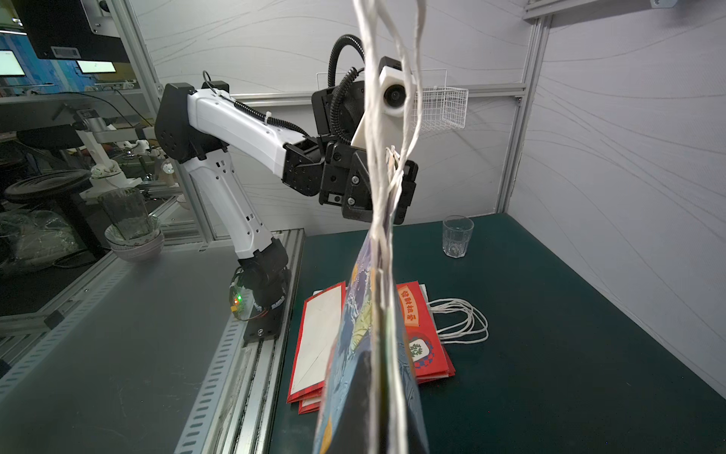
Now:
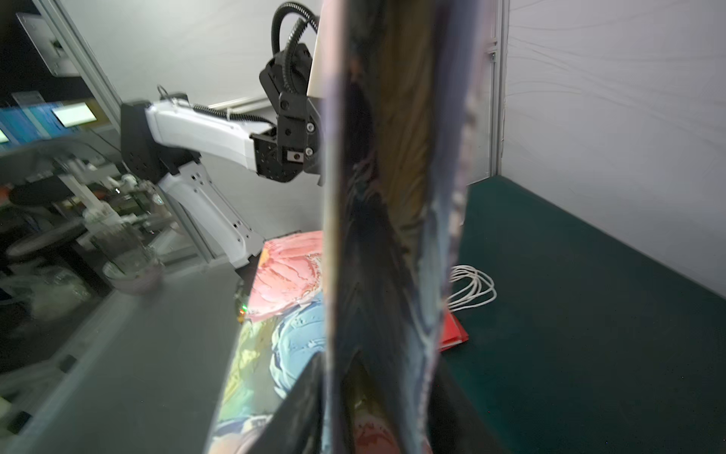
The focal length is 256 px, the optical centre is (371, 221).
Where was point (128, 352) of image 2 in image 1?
[116, 319]
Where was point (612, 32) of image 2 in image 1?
[638, 107]
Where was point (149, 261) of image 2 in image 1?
[151, 231]
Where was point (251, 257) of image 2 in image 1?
[256, 251]
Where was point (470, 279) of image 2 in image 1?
[465, 315]
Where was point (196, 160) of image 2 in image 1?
[224, 148]
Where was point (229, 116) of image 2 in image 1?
[267, 119]
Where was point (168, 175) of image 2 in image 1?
[195, 158]
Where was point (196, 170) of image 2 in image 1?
[221, 158]
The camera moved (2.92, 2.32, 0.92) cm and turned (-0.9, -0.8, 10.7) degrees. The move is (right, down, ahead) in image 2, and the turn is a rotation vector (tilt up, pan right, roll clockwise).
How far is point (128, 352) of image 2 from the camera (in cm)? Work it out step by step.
In image 1: (116, 319)
Lens distortion: small, but non-square pixels can throw off triangulation
Depth ≈ 57.3 cm
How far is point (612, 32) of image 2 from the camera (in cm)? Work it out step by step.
In image 1: (638, 107)
Lens distortion: small, but non-square pixels can throw off triangulation
Depth ≈ 50.0 cm
